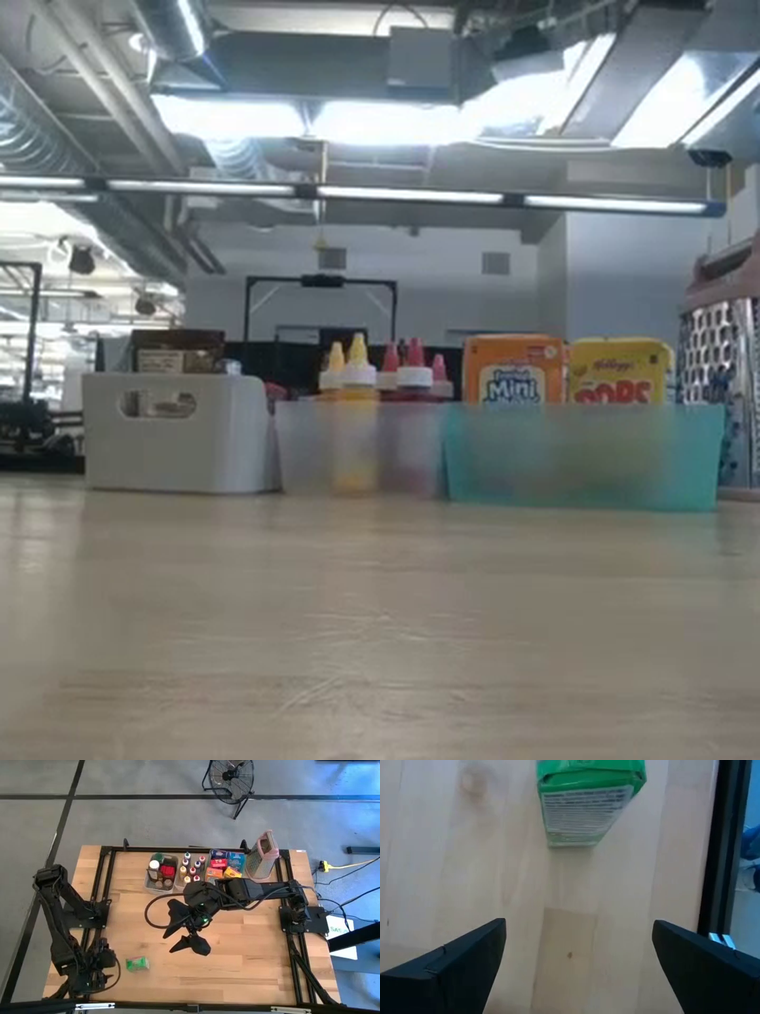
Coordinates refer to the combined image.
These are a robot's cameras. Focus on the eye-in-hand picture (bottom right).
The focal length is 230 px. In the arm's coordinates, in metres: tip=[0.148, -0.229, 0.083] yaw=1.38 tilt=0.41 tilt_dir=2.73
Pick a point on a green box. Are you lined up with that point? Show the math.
Green box: pixel (591, 799)
Spot straight below the gripper: (559, 916)
Offset right in the image ≈ 0.004 m
Offset up in the image ≈ 0.056 m
Image right, in the arm's axes = (cos(yaw), sin(yaw)) = (cos(1.38), sin(1.38)) = (0.190, 0.982)
Image up, in the arm's axes = (-sin(yaw), cos(yaw)) = (-0.982, 0.190)
Move = offset right * image right + offset up * image up = 0.004 * (0.190, 0.982) + 0.056 * (-0.982, 0.190) = (-0.054, 0.015) m
Goal = tip + move = (0.148, -0.229) + (-0.054, 0.015) = (0.094, -0.214) m
Length of the move = sqrt((-0.054)^2 + 0.015^2) = 0.056 m
Lined up (within 0.02 m)? 0.056 >= 0.02, so no
